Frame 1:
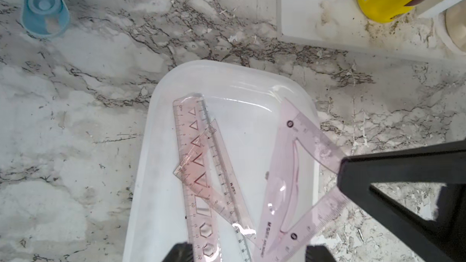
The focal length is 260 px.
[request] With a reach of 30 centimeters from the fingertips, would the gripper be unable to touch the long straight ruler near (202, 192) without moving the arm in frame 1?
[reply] no
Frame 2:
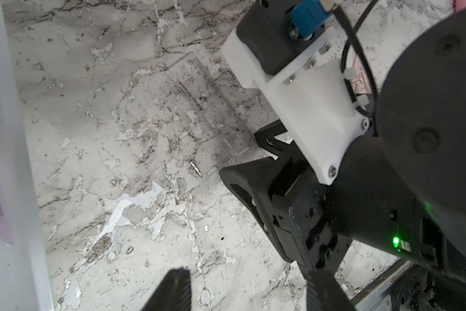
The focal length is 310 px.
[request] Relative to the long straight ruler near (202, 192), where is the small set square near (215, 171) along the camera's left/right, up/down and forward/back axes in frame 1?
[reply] right: 1.4 centimeters, then up: 1.9 centimeters, then forward: 0.7 centimeters
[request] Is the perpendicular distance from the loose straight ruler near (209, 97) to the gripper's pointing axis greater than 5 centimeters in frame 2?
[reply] no
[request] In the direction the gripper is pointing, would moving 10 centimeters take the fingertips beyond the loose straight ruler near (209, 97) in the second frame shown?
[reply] no
